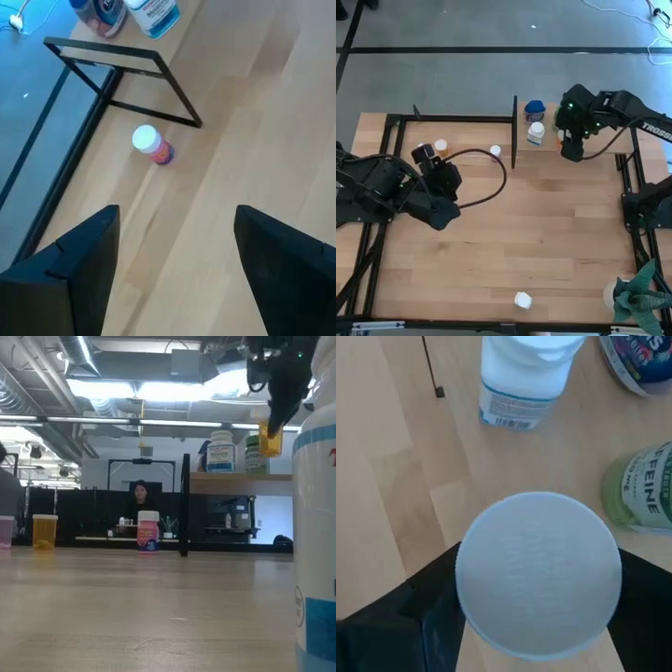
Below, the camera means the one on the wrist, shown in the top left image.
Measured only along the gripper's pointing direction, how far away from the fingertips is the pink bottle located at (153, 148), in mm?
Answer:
Approx. 322 mm.
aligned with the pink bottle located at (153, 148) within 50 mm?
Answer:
no
